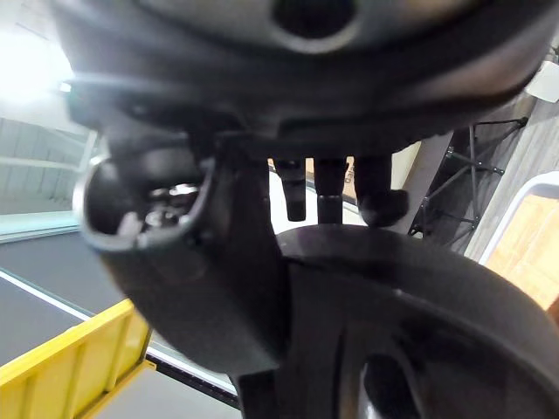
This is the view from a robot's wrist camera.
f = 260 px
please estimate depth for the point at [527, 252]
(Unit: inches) It's roughly 16.7 inches from the lens.
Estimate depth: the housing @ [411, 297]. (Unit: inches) Around 3.1 inches.
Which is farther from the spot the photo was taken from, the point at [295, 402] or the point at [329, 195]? Looks like the point at [329, 195].
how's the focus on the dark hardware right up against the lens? blurry, out of focus
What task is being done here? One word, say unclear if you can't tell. Unclear
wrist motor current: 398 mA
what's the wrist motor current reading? The wrist motor current reads 398 mA.
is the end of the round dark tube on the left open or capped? It's open, and you can see some shiny bits inside.
